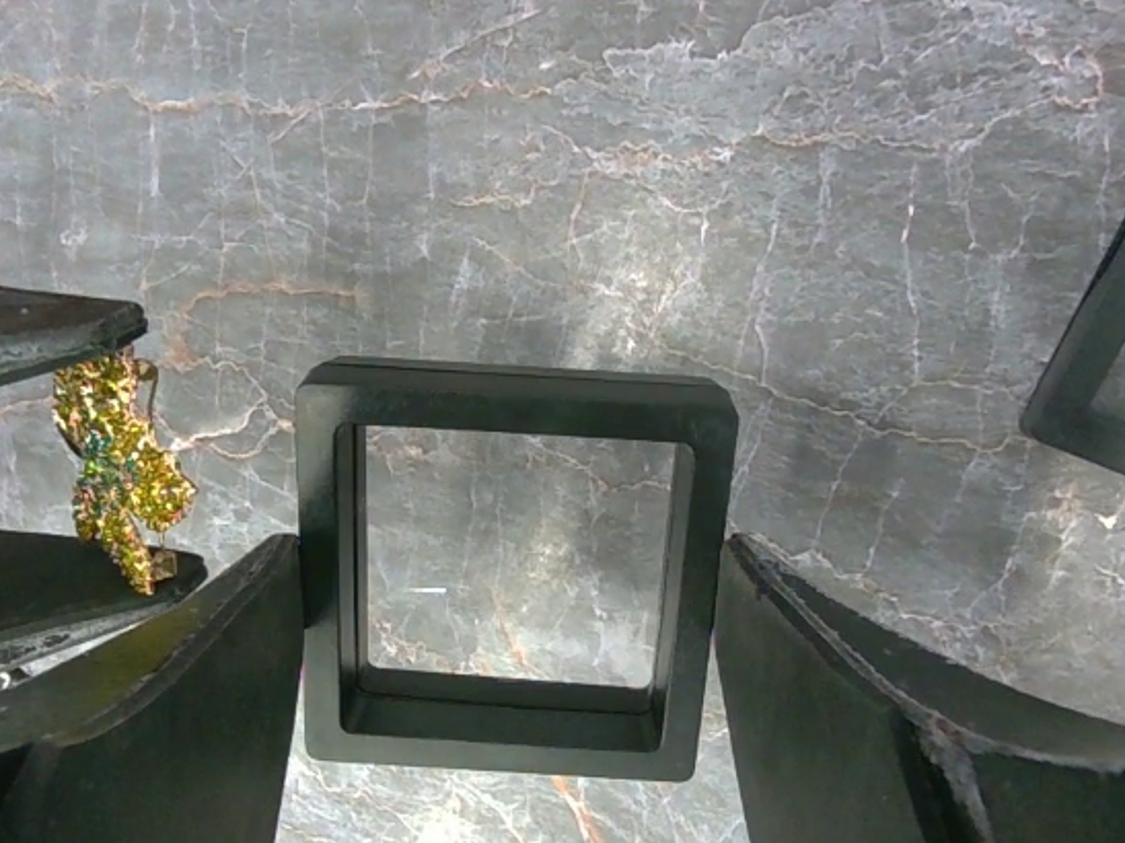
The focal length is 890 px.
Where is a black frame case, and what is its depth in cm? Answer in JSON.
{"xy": [383, 714], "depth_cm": 15.7}
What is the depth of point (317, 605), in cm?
14.5
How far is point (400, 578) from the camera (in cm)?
23.7
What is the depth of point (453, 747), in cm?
15.3
